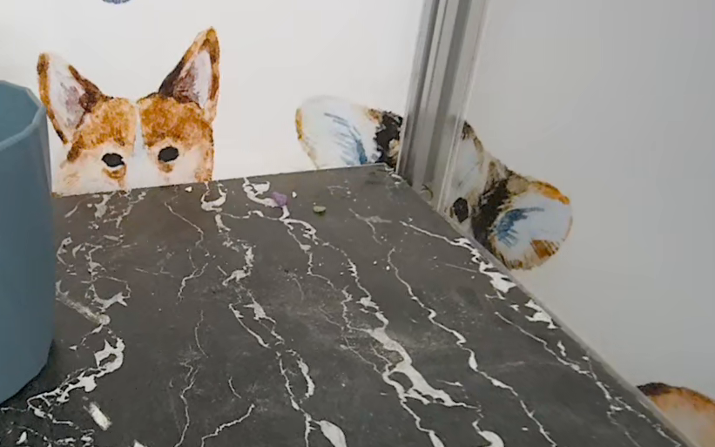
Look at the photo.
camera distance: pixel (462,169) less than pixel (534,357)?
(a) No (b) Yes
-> a
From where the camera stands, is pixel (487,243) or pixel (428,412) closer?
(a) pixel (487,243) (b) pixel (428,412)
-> b
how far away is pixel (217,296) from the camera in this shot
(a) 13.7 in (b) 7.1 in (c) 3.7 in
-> a
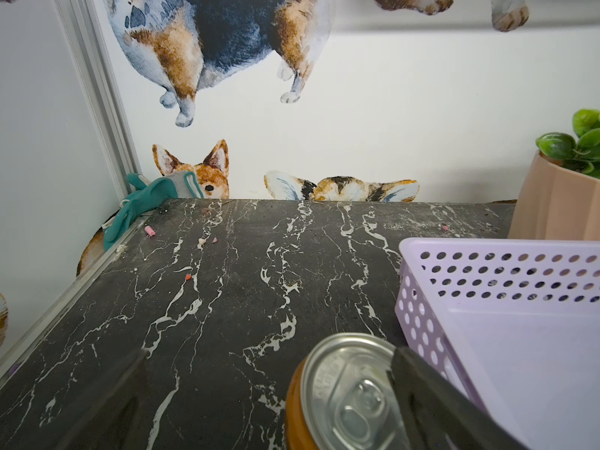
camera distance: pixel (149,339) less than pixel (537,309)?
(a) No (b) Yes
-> b
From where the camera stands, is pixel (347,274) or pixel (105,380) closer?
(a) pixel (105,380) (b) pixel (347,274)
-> a
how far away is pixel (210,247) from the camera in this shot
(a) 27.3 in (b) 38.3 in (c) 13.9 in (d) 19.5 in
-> c
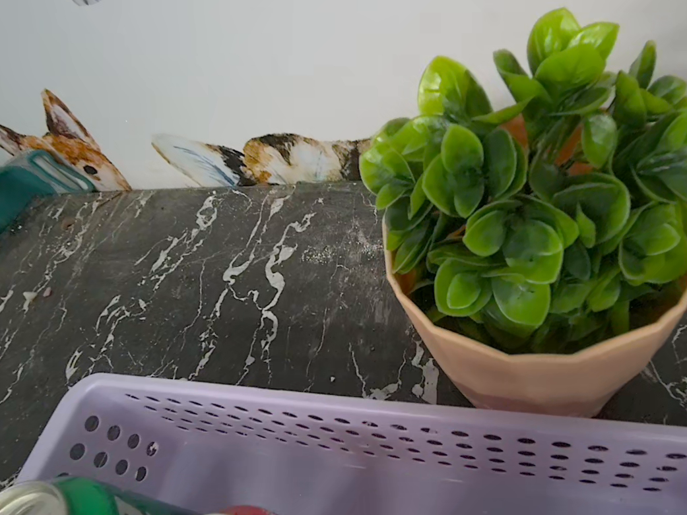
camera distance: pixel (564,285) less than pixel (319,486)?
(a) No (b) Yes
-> b
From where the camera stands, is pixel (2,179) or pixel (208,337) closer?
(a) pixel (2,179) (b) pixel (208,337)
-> b
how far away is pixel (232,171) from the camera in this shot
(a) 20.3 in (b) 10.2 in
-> a
